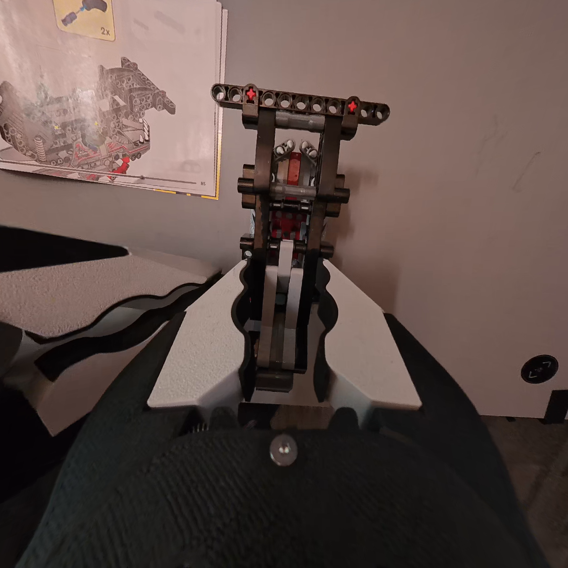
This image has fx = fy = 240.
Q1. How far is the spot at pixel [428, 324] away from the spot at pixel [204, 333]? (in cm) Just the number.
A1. 23.0

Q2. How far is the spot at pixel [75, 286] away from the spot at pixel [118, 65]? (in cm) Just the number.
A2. 19.2

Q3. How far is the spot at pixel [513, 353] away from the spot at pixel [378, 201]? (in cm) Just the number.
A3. 21.1

